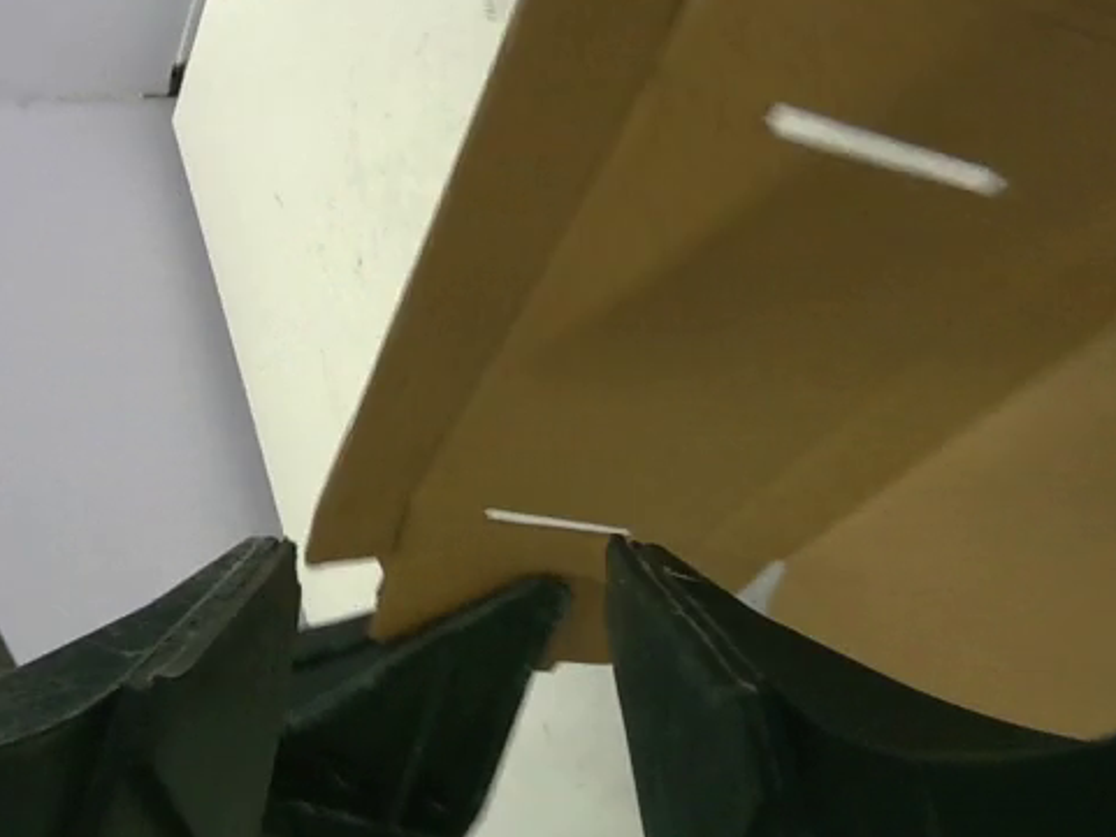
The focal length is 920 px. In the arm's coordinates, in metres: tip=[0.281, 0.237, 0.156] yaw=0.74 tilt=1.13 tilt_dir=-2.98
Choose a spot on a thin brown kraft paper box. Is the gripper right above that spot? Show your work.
Thin brown kraft paper box: at (699, 344)
Going straight down, the gripper lands at: (930, 400)
Offset right in the image ≈ -0.021 m
Offset up in the image ≈ 0.016 m
Image right, in the arm's axes = (cos(yaw), sin(yaw)) = (cos(0.74), sin(0.74)) = (0.738, 0.674)
Image up, in the arm's axes = (-sin(yaw), cos(yaw)) = (-0.674, 0.738)
Move = offset right · image right + offset up · image up = -0.021 · (0.738, 0.674) + 0.016 · (-0.674, 0.738) = (-0.026, -0.002) m
Goal = tip + move = (0.281, 0.237) + (-0.026, -0.002) = (0.255, 0.235) m
Distance to move = √((-0.026)² + (-0.002)²) = 0.026 m
Lined up (within 0.02 m)? 0.026 ≥ 0.02, so no
